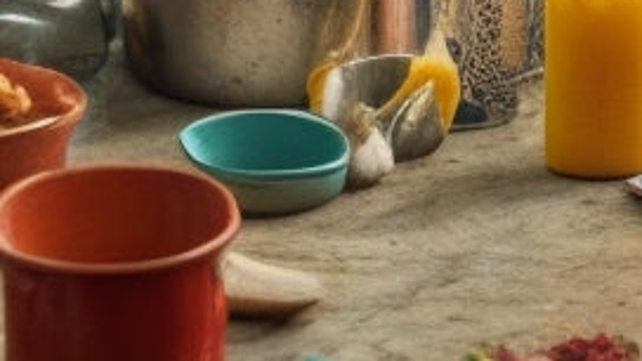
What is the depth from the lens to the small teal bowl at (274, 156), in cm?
176.2
